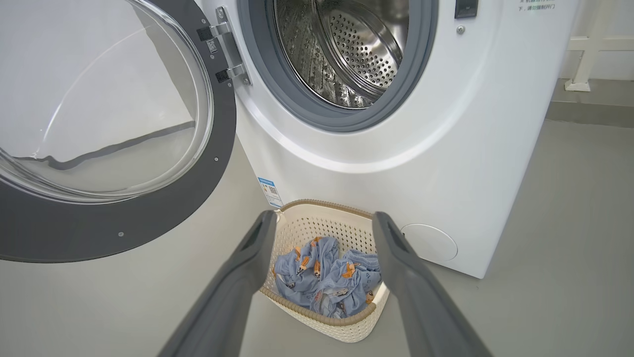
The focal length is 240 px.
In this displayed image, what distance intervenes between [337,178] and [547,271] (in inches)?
17.11

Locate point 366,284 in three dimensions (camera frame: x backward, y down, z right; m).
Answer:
(-0.433, 0.190, 0.089)

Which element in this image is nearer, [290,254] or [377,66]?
[290,254]

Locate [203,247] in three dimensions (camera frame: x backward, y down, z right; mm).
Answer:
(-687, 197, -315)

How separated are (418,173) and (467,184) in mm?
68

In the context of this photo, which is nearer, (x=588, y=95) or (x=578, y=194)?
(x=578, y=194)

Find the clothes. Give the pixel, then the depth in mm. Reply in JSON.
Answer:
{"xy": [326, 282], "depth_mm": 421}

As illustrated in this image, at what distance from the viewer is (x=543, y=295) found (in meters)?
0.41

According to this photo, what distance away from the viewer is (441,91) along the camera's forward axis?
0.30 m

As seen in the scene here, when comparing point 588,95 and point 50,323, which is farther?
point 588,95

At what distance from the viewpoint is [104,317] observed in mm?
565

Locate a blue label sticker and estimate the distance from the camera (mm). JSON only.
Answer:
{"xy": [270, 191], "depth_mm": 711}

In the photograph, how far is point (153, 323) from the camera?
53.1cm

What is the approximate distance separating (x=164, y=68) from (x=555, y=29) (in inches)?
20.08

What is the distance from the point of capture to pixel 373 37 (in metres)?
0.59

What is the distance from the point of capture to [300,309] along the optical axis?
36.0cm

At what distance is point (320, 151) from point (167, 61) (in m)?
0.31

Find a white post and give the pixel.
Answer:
[590,49]

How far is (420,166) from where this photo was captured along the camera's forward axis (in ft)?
1.20

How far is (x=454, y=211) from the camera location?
38.0 cm
